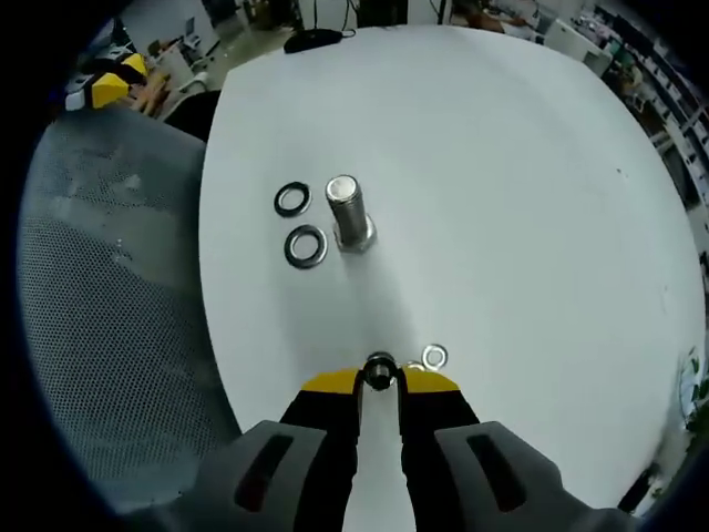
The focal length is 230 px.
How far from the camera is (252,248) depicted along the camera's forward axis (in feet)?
0.60

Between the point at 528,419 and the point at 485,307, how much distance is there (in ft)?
0.37

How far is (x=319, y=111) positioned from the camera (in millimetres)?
223

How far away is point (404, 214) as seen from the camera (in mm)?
183

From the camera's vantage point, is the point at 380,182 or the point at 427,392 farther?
the point at 380,182

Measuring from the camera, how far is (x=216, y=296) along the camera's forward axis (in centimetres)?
17.4

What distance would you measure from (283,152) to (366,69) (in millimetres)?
187

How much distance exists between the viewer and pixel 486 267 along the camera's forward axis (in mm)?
169

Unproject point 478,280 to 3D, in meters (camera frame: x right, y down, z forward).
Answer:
(0.082, 0.011, 0.167)

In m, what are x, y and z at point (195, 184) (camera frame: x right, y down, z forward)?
(-0.219, -0.102, 0.219)

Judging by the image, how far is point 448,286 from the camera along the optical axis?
6.58 inches

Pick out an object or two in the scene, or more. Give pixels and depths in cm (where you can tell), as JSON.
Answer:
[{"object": "dark washer", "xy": [380, 371]}, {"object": "white table", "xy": [499, 166], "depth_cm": 19.3}, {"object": "smaller silver washer", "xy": [433, 355], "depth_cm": 15.5}, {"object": "grey mesh chair", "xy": [100, 321]}, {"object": "threaded stud", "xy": [347, 213], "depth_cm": 12.6}]

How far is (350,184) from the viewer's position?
0.378 feet

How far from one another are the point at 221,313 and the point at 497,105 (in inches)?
15.34

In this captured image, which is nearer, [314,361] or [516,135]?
[314,361]

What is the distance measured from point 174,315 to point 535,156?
415mm

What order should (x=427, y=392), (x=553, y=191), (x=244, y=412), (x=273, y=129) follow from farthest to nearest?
1. (x=273, y=129)
2. (x=553, y=191)
3. (x=244, y=412)
4. (x=427, y=392)

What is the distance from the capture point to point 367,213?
185 millimetres
